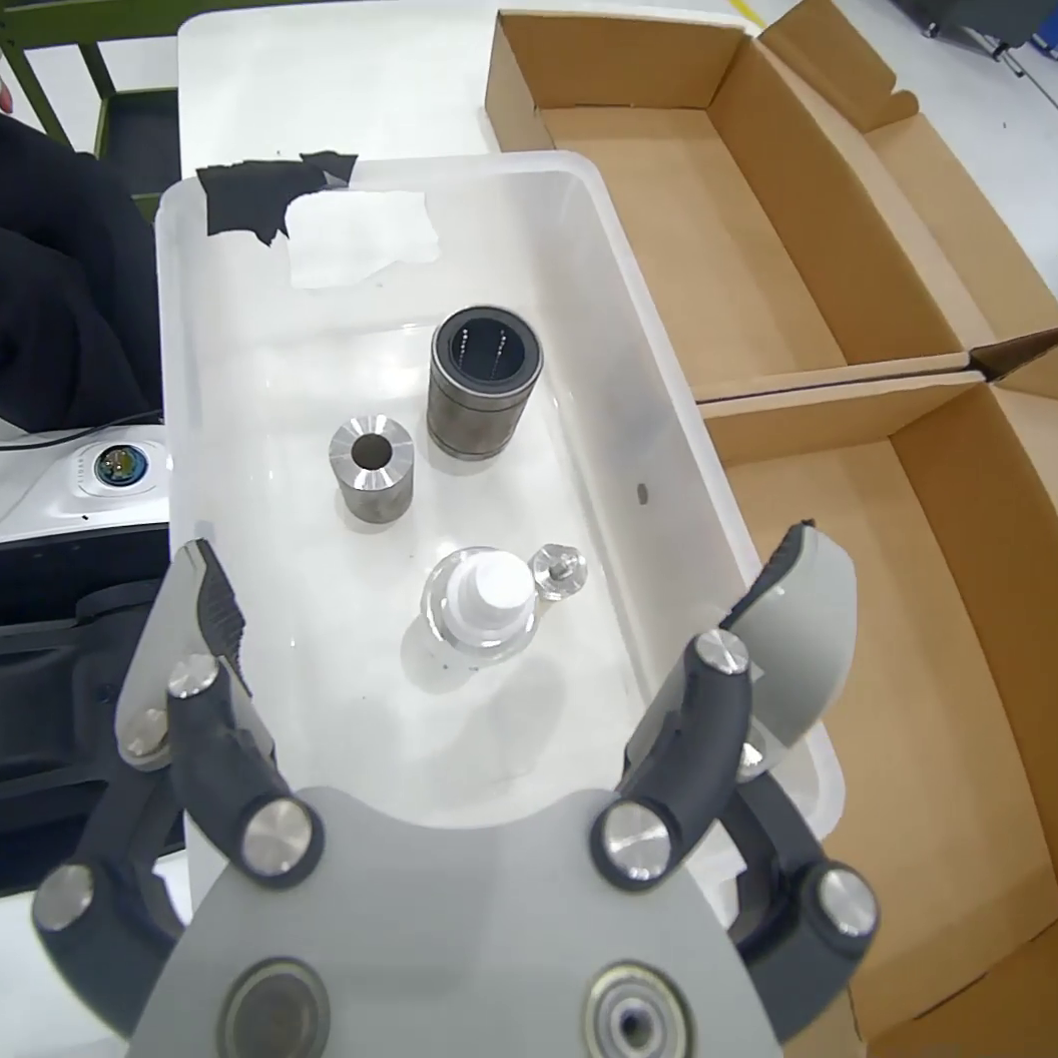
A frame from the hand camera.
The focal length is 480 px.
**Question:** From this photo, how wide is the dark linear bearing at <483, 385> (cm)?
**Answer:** 4.7 cm.

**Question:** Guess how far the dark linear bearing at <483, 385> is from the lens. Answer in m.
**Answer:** 0.211 m.

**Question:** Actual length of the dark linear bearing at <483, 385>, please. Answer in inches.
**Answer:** 3.1 in.

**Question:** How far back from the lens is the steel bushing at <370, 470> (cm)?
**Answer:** 23.1 cm.

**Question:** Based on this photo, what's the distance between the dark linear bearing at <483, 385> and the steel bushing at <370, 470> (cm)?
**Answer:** 6.8 cm.

